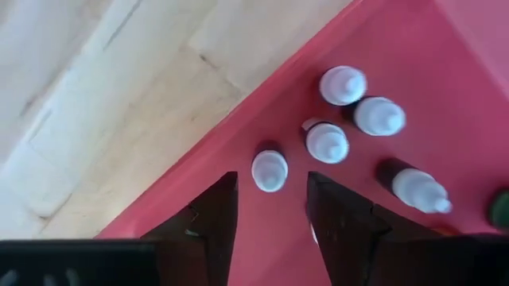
Question: Euclidean distance, fingertips → the small bottle at (410, 183)? No need to be exact.
Answer: Distance from the fingertips to the small bottle at (410, 183): 6 cm.

